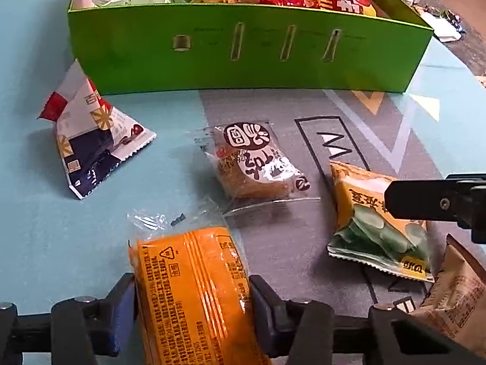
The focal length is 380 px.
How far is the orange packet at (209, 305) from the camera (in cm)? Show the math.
Physical size ≈ 4.0 cm
Opposite edges: (141, 325), (249, 294)
Size in the image = √((249 - 141)² + (325 - 294)²) = 112 px
Depth = focal length · physical size / size in the image = 380 · 4.0 / 112 = 13.6 cm
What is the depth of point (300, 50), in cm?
24.7
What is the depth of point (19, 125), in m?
0.24
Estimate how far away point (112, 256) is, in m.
0.18
